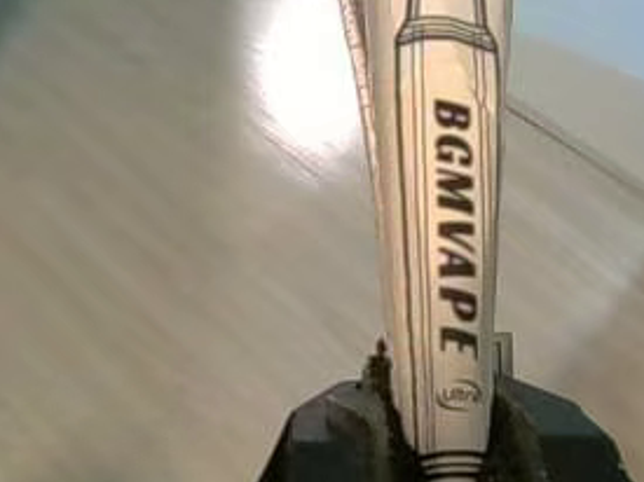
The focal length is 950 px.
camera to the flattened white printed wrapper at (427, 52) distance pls Roughly 8.9 centimetres from the viewpoint.
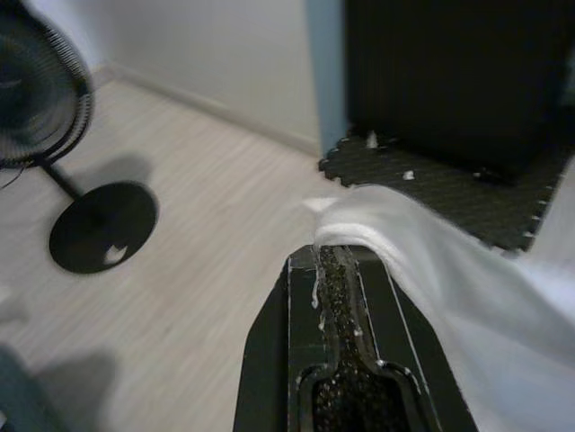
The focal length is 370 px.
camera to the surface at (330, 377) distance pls Roughly 6.0 centimetres from the viewpoint.
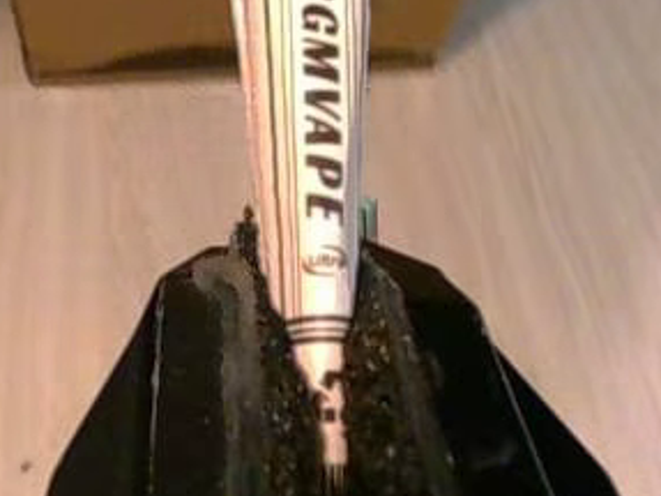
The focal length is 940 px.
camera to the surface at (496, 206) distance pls Roughly 87.9 centimetres from the viewpoint.
